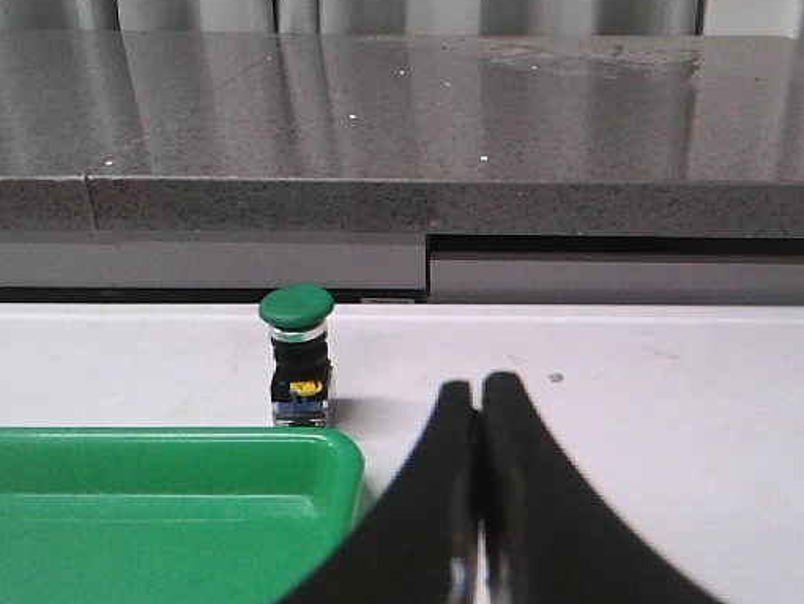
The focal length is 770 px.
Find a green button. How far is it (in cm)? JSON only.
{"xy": [294, 308], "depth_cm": 39.9}
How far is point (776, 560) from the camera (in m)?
0.351
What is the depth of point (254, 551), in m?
0.352
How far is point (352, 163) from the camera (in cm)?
55.5
